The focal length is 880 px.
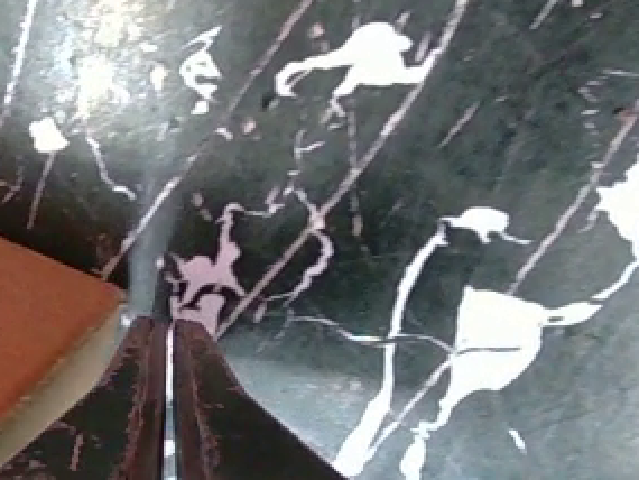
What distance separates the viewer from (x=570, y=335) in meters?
0.14

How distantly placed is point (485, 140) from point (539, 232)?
0.64 inches

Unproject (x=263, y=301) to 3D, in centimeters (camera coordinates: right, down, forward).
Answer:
(-1.0, 1.0, 14.9)

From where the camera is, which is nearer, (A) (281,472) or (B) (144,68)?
(A) (281,472)

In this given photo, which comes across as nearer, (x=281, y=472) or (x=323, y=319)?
(x=281, y=472)

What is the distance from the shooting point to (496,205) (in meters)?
0.14

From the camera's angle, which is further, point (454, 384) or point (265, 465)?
point (454, 384)

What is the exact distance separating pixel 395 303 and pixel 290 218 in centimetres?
2.2

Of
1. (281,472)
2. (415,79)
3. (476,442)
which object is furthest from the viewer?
(476,442)

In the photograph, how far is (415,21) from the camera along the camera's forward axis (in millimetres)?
128

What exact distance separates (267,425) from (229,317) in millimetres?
55

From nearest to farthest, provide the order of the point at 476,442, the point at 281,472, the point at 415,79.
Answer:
the point at 281,472
the point at 415,79
the point at 476,442

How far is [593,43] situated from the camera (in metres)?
0.12

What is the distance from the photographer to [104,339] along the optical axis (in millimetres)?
140

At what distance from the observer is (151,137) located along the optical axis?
0.14m

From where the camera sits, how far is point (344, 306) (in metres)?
0.15

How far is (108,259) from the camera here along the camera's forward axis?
0.15 meters

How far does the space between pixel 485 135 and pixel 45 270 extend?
0.07 meters

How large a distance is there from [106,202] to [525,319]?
0.231ft

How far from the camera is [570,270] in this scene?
5.42 inches

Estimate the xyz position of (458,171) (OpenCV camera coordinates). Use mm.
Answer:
(20, -10, 135)

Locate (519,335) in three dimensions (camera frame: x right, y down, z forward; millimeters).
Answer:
(30, 15, 143)
